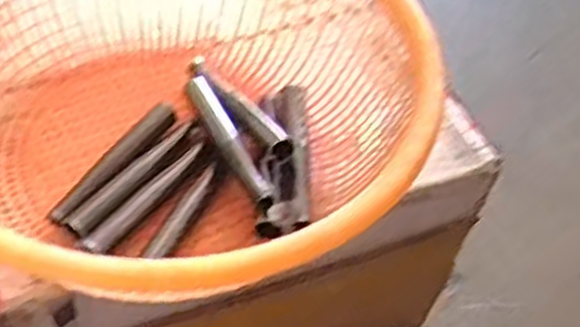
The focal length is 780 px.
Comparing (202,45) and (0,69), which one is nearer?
(0,69)

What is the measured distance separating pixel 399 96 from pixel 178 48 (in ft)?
0.761

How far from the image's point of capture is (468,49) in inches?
49.61

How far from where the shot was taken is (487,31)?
1.230m

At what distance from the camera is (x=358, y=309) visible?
3.594 ft

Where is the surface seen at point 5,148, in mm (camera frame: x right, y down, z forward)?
(-240, -14, 634)

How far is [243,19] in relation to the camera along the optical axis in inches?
28.93

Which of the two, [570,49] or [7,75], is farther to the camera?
[570,49]

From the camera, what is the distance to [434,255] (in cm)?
98.4

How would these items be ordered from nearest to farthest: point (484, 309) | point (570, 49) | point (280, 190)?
point (280, 190) < point (484, 309) < point (570, 49)

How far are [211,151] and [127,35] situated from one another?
0.171 m

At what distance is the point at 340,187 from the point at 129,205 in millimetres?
170

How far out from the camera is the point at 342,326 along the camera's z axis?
112.5 centimetres

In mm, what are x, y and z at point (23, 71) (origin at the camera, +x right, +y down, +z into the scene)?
(-238, -83, 680)

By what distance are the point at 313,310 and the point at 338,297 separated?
0.175 feet

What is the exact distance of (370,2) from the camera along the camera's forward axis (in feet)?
2.111

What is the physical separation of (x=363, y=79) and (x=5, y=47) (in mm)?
312

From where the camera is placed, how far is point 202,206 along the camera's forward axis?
610 mm

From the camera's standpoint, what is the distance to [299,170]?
2.077ft

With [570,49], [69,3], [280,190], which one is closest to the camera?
[280,190]

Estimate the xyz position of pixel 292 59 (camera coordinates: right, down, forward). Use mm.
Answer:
(1, -92, 709)

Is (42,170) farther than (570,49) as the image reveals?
No

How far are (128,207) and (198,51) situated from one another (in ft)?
0.622
